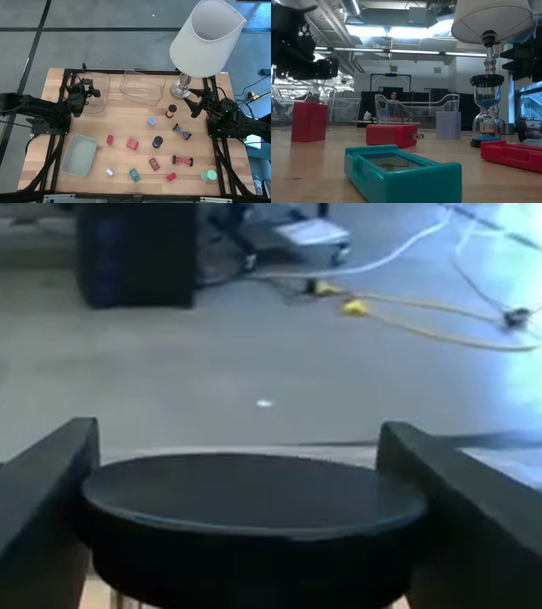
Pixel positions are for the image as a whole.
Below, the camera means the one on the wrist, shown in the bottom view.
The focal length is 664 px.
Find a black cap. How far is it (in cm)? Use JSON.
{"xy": [250, 515], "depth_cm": 7.8}
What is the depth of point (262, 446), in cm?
189.9
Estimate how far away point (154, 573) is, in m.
0.077
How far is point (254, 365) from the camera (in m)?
2.364
